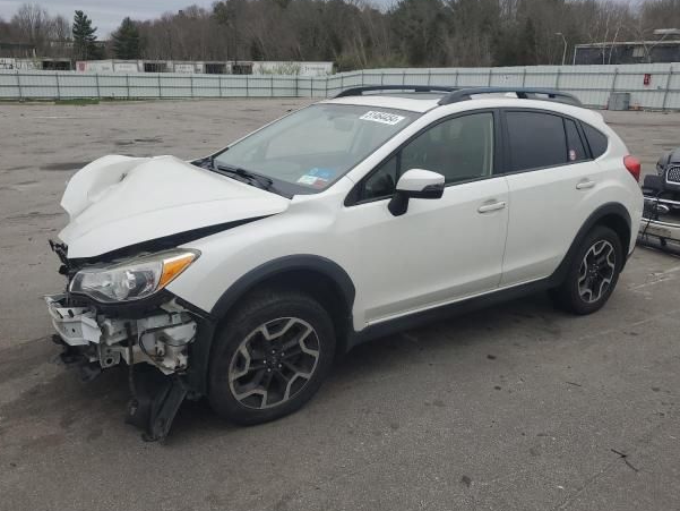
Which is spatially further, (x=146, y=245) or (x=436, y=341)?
(x=436, y=341)

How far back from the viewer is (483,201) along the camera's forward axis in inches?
155

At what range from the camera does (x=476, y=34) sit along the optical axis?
7502cm

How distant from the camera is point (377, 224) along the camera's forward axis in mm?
3451

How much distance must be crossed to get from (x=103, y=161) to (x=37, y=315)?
1333 mm

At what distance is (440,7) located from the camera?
79.3 meters

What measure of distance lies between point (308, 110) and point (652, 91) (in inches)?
1308

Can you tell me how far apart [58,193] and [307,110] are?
6115 millimetres

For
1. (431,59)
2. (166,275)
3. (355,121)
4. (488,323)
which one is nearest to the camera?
(166,275)

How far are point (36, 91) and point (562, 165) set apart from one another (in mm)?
41315

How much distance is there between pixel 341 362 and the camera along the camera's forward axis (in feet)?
13.3

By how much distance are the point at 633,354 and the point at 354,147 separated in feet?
8.03

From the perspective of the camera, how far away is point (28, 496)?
2.70 m

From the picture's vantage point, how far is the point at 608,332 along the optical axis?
4635 millimetres

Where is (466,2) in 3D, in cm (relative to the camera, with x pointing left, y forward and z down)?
(-1626, 7827, -3237)

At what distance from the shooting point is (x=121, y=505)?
265 cm

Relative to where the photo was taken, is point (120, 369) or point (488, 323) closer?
point (120, 369)

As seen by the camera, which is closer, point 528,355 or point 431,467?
point 431,467

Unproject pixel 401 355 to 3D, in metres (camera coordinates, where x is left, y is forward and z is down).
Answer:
(-0.42, 4.17, 0.68)

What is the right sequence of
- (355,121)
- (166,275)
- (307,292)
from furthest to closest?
(355,121), (307,292), (166,275)

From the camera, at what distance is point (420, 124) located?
3717mm

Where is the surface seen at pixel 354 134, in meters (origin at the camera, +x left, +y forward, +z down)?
(-0.09, 3.88, -0.77)

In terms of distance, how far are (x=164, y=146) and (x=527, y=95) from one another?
12.6 meters
